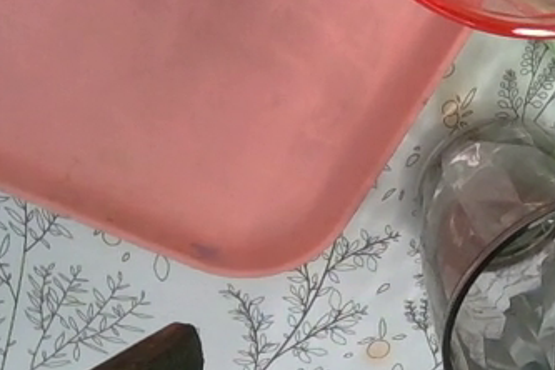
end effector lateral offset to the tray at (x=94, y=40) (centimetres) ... 7.8 to the left
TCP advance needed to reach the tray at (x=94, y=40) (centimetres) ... 7.6
